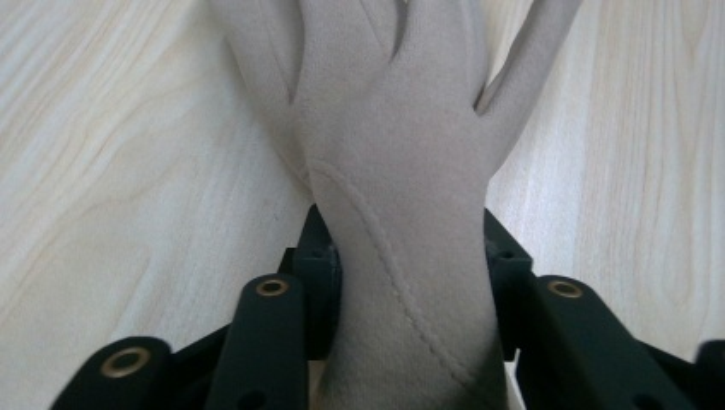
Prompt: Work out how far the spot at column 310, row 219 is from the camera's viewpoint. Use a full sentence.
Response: From where the picture was taken, the spot at column 310, row 219 is about 8.9 cm away.

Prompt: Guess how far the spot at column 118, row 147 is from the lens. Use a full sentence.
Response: The distance from the camera to the spot at column 118, row 147 is 11.8 cm.

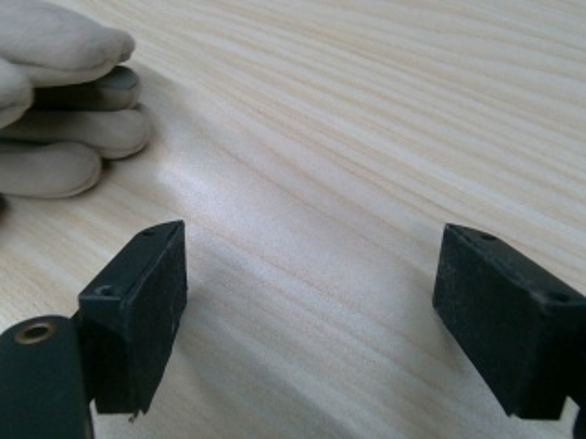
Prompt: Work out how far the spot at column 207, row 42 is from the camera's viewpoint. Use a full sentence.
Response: From where the picture was taken, the spot at column 207, row 42 is about 16.0 cm away.

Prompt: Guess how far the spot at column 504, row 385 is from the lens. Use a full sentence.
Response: The distance from the camera to the spot at column 504, row 385 is 7.3 cm.

